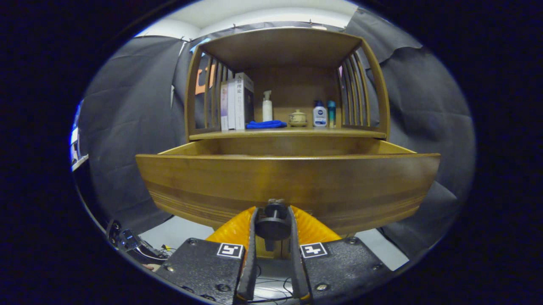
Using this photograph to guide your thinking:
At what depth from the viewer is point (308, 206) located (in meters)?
0.142

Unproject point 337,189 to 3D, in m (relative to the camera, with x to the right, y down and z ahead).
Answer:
(0.066, 0.038, 0.132)

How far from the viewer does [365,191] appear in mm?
130

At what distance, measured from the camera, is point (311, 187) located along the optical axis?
0.440 ft

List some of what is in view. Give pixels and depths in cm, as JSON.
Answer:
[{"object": "small lidded pot", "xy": [297, 117], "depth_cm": 59.0}, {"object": "blue cloth", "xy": [266, 124], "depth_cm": 53.5}, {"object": "white pump bottle", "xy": [267, 108], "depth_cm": 60.8}, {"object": "countertop stand books", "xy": [237, 103], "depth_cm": 52.7}, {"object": "wooden drawer", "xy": [288, 182], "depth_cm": 13.5}]

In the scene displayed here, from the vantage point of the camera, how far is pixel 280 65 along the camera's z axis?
54.7 cm

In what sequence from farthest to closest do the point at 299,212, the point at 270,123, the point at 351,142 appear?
the point at 270,123 > the point at 351,142 > the point at 299,212

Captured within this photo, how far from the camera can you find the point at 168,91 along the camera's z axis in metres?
0.833

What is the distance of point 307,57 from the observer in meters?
0.441

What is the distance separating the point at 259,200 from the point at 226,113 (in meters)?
0.517

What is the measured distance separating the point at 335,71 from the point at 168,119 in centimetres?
132.1

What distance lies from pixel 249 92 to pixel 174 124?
2.874ft

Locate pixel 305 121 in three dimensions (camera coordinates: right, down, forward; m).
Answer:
(0.140, -0.189, 0.599)

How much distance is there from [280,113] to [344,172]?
1.948 ft

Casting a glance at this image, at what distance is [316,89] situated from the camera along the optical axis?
0.589 metres

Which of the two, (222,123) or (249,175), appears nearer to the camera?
(249,175)

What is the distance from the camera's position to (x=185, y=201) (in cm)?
16.6
